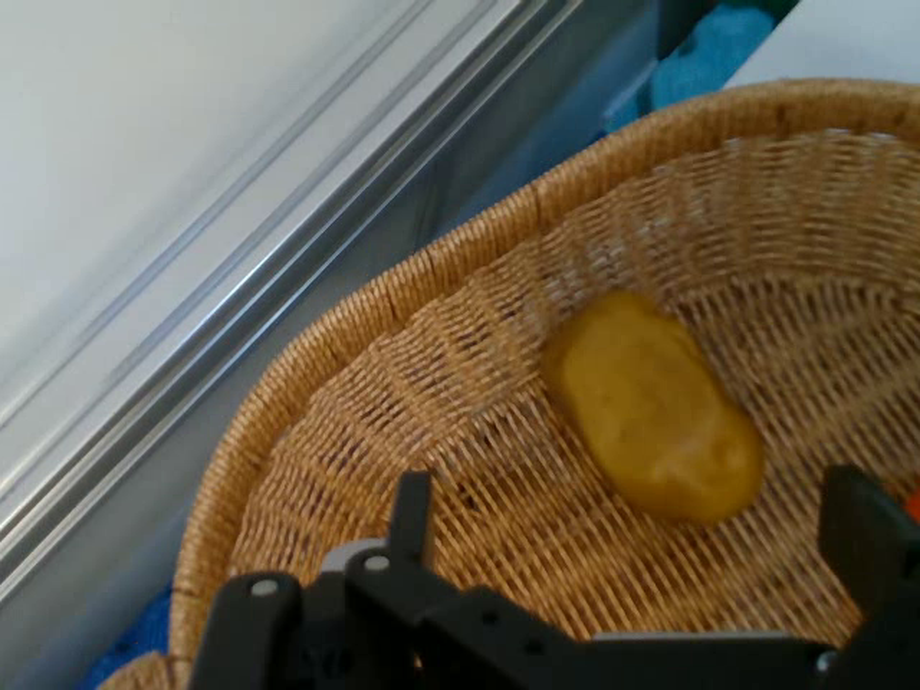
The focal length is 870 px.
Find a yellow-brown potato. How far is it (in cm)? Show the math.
Location: (653, 408)
Endpoints: (581, 310), (727, 518)
Span in pixels = sqrt((727 - 581)^2 + (518 - 310)^2) = 254 px
True span ≈ 9.2 cm
Depth = focal length * true span / span in pixels = 870 * 9.2 / 254 = 31.5 cm
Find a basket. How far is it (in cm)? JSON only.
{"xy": [430, 281], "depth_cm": 31.8}
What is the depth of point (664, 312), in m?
0.357
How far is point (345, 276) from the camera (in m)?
0.531
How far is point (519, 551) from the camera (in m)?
0.338
